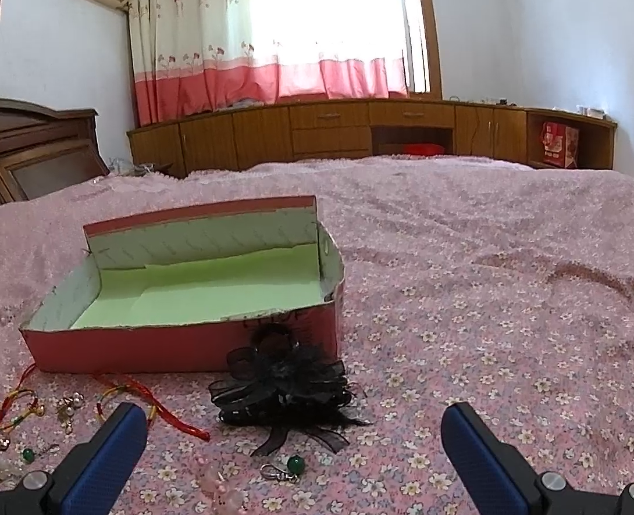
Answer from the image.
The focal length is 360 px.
Operator: Please give distance of the spot at pixel (x=189, y=366) from the spot at pixel (x=588, y=185).
(A) 0.39 meters (B) 1.16 meters (C) 0.67 meters
Robot: (C)
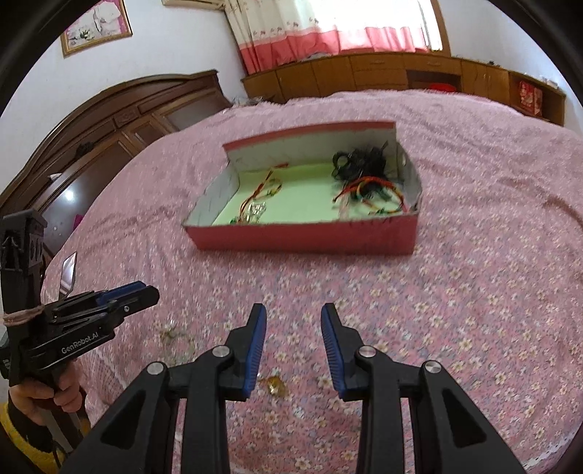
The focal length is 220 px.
Operator: Please give distance of the spot at pixel (x=133, y=388) from the spot at pixel (x=292, y=299).
(A) 0.04 meters (B) 0.08 meters (C) 0.16 meters (D) 0.02 meters
Robot: (C)
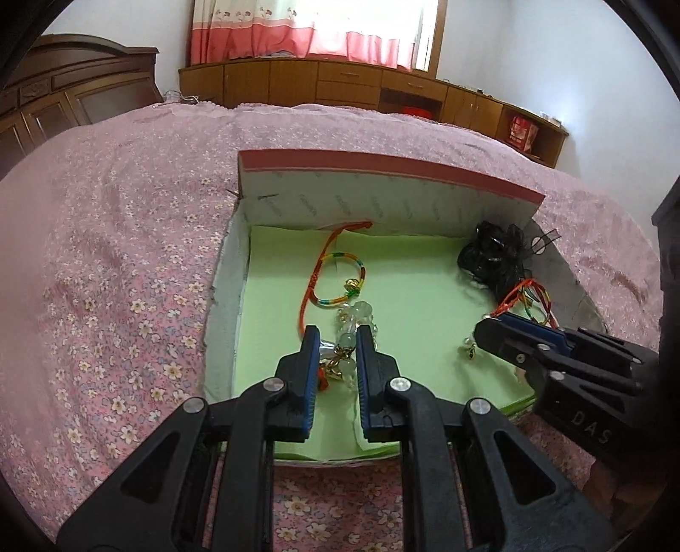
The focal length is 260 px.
Operator: Please give distance of the spot at pixel (x=238, y=226) from the spot at pixel (x=527, y=299).
(A) 0.26 meters (B) 0.17 meters (C) 0.38 meters (D) 0.58 meters
Robot: (A)
